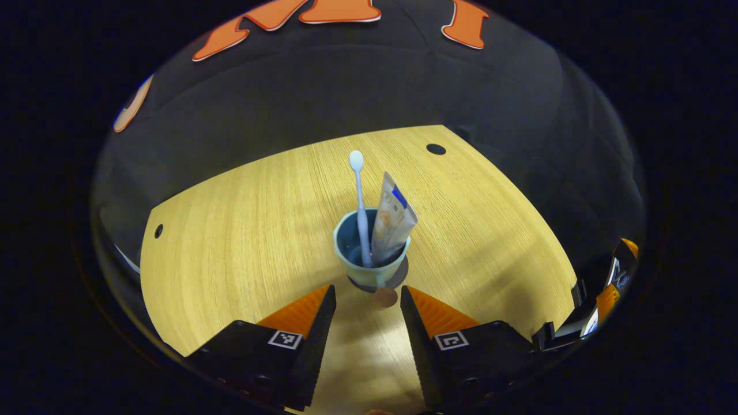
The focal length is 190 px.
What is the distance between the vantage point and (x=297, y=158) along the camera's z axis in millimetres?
384

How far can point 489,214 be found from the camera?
30.3cm

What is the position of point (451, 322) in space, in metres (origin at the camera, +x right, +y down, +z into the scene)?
(0.048, 0.072, 0.079)

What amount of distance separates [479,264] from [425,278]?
100 mm

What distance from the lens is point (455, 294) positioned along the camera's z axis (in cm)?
22.4

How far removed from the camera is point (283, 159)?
0.384 meters

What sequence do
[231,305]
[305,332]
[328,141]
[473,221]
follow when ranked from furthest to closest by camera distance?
[328,141], [473,221], [231,305], [305,332]

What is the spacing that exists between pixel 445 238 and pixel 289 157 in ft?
1.253

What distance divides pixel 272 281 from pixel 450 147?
0.505 m

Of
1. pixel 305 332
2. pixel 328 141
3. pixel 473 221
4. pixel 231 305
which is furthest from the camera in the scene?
pixel 328 141

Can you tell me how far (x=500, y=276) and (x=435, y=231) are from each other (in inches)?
5.96

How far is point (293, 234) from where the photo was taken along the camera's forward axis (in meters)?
0.285

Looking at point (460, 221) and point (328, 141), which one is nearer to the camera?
point (460, 221)

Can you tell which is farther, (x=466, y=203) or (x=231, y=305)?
(x=466, y=203)

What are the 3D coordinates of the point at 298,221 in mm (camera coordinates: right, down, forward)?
(-117, 20, 297)

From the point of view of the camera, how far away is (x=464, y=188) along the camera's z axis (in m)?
0.339

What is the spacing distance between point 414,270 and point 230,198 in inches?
15.78

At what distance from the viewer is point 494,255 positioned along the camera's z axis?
0.255 meters

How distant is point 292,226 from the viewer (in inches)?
11.51

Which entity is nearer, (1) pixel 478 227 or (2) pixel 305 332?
(2) pixel 305 332

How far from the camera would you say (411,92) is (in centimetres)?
33.3

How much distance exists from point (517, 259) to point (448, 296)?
0.164 m

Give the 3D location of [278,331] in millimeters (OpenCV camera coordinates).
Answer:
(-42, 65, 61)
